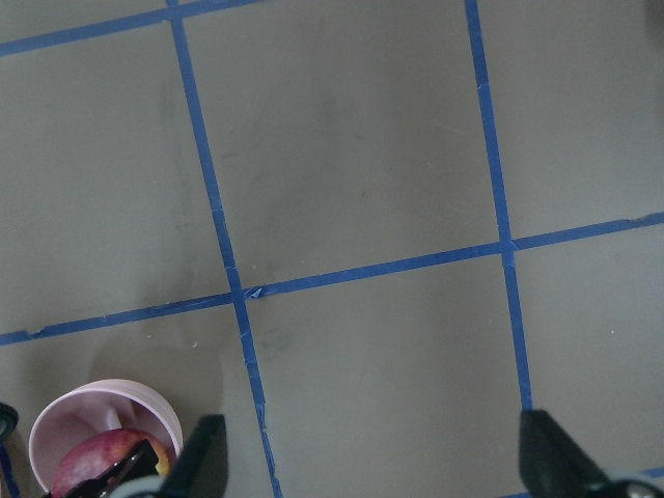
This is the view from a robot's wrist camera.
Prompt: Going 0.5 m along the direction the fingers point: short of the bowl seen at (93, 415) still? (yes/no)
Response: No.

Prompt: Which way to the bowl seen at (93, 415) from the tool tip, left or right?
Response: left

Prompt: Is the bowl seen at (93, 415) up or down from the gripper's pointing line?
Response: Down.

